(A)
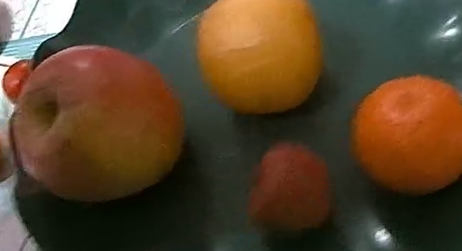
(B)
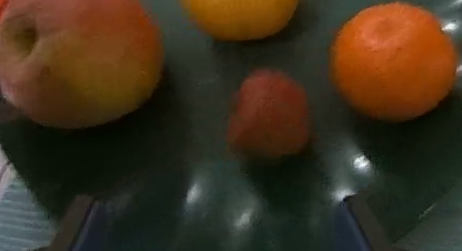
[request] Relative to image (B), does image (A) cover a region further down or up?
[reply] up
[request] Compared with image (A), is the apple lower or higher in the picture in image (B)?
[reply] higher
